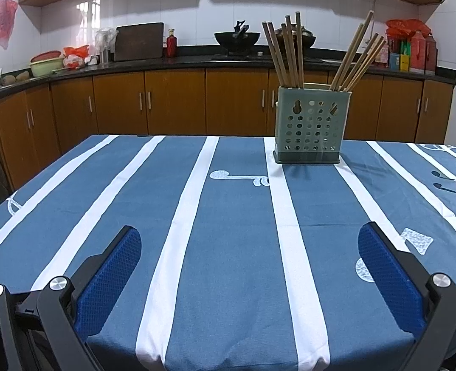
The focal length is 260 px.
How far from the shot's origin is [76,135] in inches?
65.11

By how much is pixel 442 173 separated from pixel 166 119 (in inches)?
59.57

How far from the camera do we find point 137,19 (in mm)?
1768

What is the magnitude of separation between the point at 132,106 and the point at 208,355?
64.23 inches

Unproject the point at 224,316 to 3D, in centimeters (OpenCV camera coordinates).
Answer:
(-0.5, 11.7, 21.3)

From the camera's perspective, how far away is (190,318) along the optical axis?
8.31 inches

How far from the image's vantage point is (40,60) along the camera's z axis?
5.254 feet

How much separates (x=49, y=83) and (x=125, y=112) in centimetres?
67.4

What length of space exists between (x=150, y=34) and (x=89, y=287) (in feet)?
7.176

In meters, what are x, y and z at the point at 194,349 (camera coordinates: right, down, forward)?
(-0.030, 0.134, 0.183)

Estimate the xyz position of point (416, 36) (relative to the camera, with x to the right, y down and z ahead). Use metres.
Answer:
(1.507, -1.152, 1.438)

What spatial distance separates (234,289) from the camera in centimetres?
24.2

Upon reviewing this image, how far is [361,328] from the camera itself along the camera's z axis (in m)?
0.186

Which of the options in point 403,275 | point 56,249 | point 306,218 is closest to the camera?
point 403,275

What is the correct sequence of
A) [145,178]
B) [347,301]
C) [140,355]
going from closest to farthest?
[140,355] → [347,301] → [145,178]

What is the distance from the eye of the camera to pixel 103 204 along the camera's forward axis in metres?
0.363

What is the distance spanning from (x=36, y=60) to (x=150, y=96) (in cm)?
125.7

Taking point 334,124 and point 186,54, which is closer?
point 334,124

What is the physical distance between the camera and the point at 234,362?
17.3 cm

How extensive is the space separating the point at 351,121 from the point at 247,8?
1202mm

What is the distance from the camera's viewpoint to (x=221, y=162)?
50.0 centimetres

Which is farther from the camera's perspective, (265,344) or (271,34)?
(271,34)
